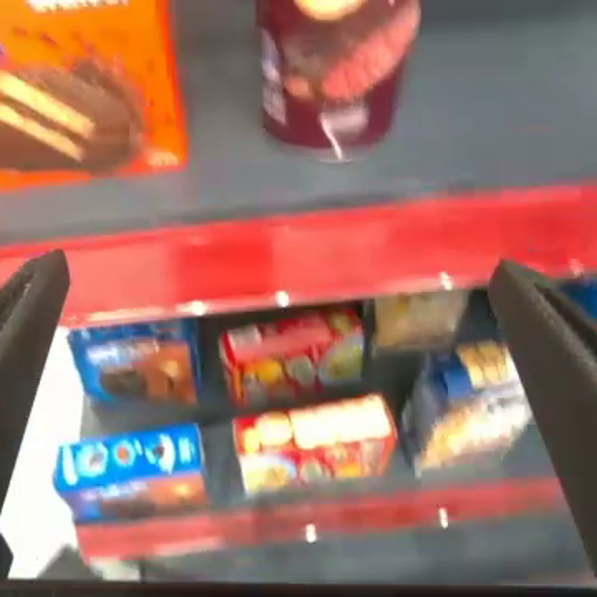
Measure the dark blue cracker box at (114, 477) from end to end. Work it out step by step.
Actual span ≈ 13.3 cm
Endpoints: (56, 487), (203, 464)
Span in pixels = √((203 - 56)² + (487 - 464)²) = 149 px
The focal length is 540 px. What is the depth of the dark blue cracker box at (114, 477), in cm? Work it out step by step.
Distance = focal length × actual span / span in pixels = 540 × 13.3 / 149 = 48.2 cm
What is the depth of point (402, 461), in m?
0.54
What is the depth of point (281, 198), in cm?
23.7
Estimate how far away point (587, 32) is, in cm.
30.6
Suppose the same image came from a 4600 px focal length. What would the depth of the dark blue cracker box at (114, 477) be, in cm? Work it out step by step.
Distance = focal length × actual span / span in pixels = 4600 × 13.3 / 149 = 410.6 cm
